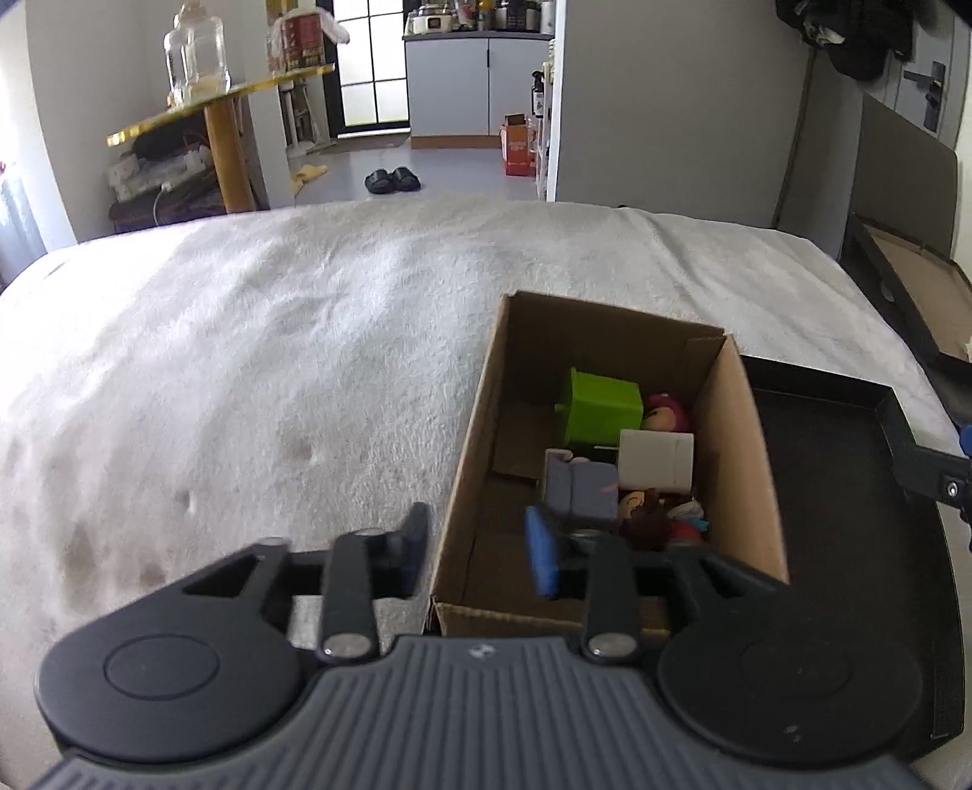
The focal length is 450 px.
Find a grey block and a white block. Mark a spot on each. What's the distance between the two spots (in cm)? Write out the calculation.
Grey block: at (581, 490), depth ≈ 22.4 cm
White block: at (657, 459), depth ≈ 23.1 cm
Difference in the image plane ≈ 4.7 cm
Depth difference = 23.1 − 22.4 = 0.7 cm
Straight-line distance = √(difference in the image plane² + depth difference²) = √(4.7² + 0.7²) = 4.8 cm
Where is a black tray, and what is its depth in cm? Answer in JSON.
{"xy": [839, 487], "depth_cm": 26.3}
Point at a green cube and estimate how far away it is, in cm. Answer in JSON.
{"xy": [599, 408], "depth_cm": 25.0}
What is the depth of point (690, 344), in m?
0.25
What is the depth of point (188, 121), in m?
1.02
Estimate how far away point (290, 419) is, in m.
0.32
